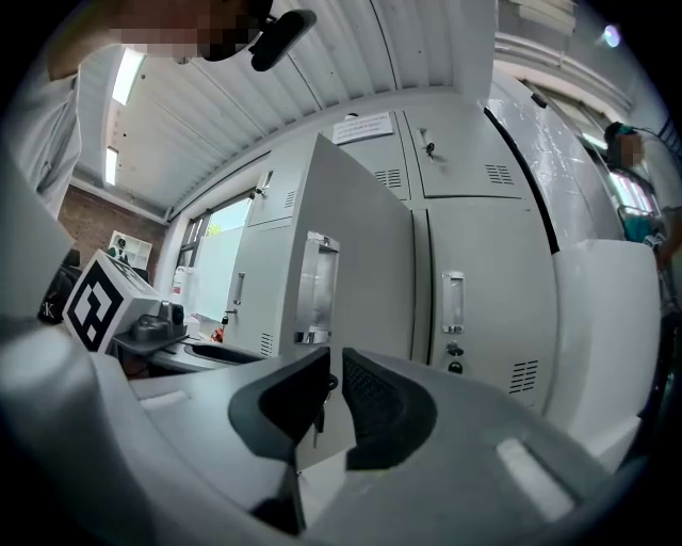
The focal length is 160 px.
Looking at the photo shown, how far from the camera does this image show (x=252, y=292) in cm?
45.5

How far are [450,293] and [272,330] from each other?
0.420 meters

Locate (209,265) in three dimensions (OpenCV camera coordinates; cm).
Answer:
(-193.4, -7.2, 205.5)

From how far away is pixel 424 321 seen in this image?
0.877 ft

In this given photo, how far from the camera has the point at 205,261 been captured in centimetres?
213.4

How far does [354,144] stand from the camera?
1.447 ft

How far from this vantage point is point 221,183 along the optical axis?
6.114 ft

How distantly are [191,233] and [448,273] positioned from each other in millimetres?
4212

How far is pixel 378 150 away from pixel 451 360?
539 millimetres

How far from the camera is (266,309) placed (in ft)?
1.371

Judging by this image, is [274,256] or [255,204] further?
[255,204]

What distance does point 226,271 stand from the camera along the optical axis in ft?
5.947

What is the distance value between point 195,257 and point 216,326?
142.1 cm

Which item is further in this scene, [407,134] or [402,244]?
[407,134]

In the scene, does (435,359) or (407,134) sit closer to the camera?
(435,359)

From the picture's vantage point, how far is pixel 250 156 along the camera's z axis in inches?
60.02

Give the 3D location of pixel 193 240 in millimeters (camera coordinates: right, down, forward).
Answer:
(-2858, -580, 2536)
